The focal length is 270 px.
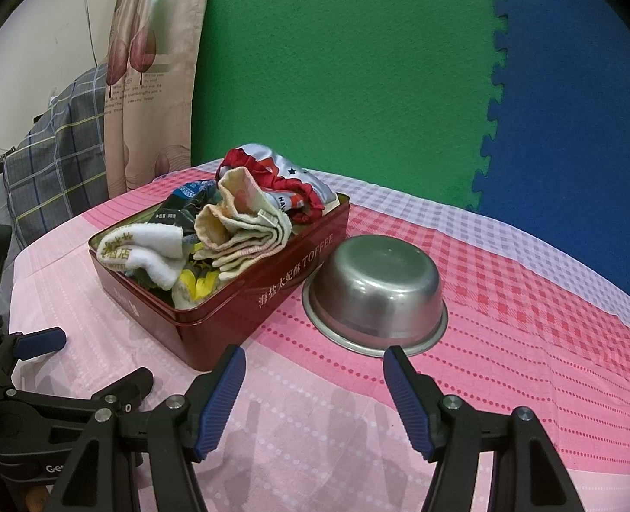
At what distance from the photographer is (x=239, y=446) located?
0.110 metres

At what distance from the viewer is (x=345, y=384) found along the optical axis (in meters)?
0.150

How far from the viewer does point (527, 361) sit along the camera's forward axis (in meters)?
0.162

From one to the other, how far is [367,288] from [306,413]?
90mm

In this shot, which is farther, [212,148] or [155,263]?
[212,148]

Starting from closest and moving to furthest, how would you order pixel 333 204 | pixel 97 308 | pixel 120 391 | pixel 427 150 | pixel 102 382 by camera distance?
pixel 120 391 → pixel 102 382 → pixel 97 308 → pixel 333 204 → pixel 427 150

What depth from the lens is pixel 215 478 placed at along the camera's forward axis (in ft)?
0.297

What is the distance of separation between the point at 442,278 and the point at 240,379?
233mm

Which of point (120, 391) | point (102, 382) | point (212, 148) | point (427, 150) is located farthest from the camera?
point (212, 148)

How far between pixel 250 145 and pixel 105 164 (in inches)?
22.68

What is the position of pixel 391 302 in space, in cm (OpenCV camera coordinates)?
(5.1, 3.1, 17.2)

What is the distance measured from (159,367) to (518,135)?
593mm

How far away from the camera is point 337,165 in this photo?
557 millimetres

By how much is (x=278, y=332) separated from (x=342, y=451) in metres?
0.097

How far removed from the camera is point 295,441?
11.6 centimetres

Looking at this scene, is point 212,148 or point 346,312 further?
point 212,148

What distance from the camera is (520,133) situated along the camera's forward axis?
0.337 meters

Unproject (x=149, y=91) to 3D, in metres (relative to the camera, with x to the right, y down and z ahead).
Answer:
(-0.416, -0.428, 0.483)

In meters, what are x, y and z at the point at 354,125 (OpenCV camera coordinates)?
(0.081, -0.272, 0.502)

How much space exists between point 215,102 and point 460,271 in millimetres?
739

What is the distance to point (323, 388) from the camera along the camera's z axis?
0.148 metres

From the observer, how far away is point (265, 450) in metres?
0.110

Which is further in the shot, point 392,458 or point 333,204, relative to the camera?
point 333,204
